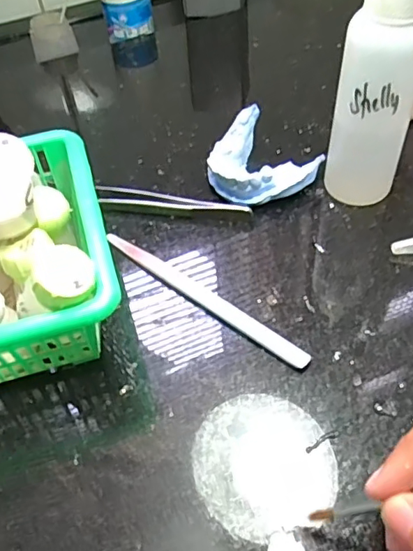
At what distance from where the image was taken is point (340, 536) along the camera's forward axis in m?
0.202

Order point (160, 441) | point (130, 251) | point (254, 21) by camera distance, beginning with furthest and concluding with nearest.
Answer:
point (254, 21) → point (130, 251) → point (160, 441)

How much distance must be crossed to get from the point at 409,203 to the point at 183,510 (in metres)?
0.216

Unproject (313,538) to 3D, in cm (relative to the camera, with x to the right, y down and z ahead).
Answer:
(4.2, 10.2, 20.3)

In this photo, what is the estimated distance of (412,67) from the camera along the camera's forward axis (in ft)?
0.855

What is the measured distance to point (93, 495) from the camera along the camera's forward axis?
0.718 feet

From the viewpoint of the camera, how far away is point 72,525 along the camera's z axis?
0.211 m

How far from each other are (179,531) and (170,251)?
6.02 inches

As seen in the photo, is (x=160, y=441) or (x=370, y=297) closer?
(x=160, y=441)

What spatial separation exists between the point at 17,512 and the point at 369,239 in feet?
0.736

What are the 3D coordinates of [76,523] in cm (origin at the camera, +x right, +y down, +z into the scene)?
(-5.3, 10.0, 21.2)

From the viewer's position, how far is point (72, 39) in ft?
1.523

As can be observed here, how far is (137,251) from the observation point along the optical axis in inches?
12.01

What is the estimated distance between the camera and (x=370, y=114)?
0.273 meters

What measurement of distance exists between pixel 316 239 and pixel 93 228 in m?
0.129

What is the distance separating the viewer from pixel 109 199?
1.085 ft

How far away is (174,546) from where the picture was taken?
20.4 centimetres

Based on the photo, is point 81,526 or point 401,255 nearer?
point 81,526

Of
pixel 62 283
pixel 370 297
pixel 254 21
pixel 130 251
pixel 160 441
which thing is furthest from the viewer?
pixel 254 21

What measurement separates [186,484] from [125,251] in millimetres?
138

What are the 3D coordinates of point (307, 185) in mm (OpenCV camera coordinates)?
(61, -54, 323)
